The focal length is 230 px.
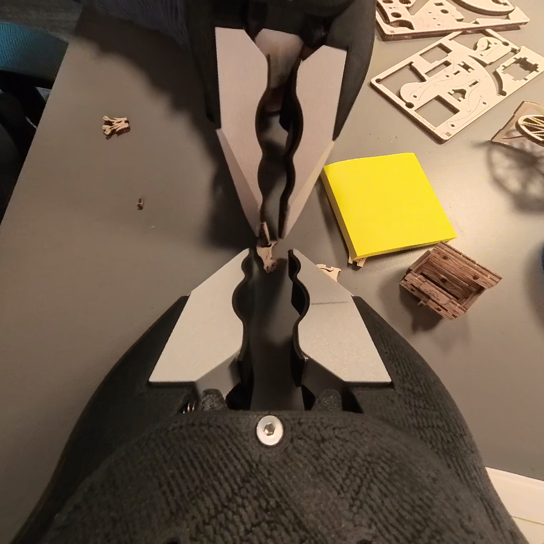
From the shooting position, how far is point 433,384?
0.206 ft

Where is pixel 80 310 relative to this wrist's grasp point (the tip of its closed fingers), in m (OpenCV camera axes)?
(-0.119, 0.037, -0.011)

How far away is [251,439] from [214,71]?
15.0 cm

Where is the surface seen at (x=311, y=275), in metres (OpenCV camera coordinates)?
(0.019, 0.002, 0.108)

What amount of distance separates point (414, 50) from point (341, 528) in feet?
1.18

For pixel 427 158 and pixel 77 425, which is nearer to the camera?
pixel 77 425

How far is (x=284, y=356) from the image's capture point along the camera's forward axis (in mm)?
139

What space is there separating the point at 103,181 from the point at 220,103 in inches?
4.53

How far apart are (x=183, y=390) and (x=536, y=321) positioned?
21.8cm

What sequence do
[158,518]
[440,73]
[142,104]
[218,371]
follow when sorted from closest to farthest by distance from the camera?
[158,518], [218,371], [142,104], [440,73]

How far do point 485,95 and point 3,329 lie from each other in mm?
417

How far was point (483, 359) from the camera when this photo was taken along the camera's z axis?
0.468 feet

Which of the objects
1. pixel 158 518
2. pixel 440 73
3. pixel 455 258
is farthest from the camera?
pixel 440 73

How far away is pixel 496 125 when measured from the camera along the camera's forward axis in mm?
205

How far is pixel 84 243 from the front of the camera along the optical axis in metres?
0.16

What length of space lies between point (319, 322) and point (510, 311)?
0.16m

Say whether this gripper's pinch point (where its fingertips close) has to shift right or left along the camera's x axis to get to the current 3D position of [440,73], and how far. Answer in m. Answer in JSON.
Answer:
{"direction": "right", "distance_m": 0.161}

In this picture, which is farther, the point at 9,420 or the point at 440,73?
the point at 440,73

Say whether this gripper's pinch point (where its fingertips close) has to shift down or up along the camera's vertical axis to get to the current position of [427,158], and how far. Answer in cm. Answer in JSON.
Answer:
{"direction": "up", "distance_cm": 8.1}

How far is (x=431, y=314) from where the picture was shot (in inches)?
5.91

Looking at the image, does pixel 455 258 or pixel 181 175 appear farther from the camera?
pixel 181 175

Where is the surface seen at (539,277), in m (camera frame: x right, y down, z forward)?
(0.188, 0.004, 0.161)

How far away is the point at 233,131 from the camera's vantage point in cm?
12.2

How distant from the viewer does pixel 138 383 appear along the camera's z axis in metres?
0.06

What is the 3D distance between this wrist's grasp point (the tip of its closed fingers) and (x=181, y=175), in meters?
0.10

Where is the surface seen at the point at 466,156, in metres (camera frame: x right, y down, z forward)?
(0.164, -0.097, 0.193)

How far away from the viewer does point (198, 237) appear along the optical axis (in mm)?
161
